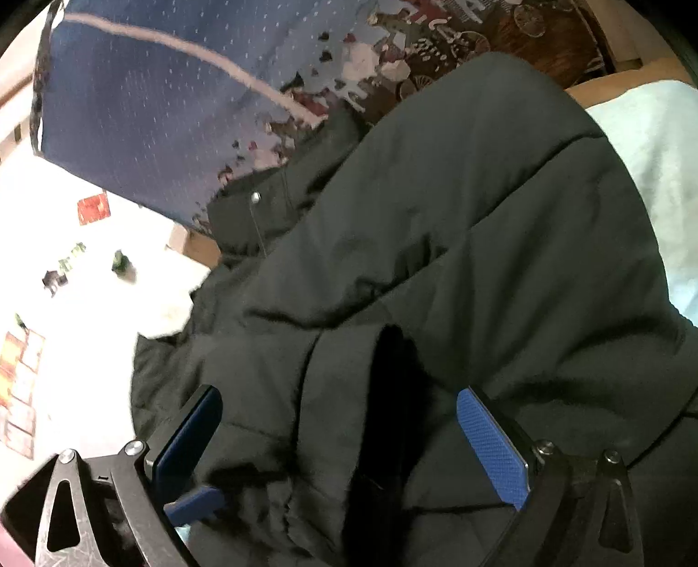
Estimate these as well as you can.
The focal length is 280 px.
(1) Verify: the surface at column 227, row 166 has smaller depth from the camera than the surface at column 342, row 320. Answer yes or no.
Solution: no
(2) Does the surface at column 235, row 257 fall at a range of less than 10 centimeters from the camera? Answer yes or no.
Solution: no
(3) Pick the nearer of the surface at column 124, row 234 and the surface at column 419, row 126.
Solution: the surface at column 419, row 126
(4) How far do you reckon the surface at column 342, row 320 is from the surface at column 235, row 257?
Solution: about 23.2 centimeters
